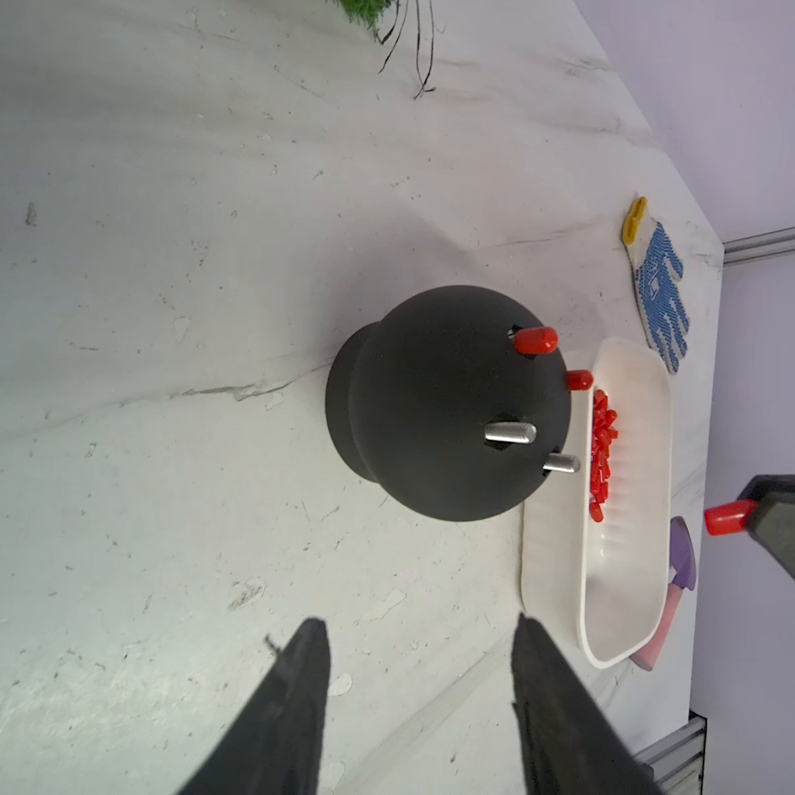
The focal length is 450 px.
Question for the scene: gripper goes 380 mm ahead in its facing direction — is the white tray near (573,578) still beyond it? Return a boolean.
false
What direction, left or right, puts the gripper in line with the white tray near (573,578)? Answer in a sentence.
Horizontally, the white tray near (573,578) is offset from the gripper to the right.
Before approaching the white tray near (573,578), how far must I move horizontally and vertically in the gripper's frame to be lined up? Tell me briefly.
Go 107 mm right and 175 mm down.
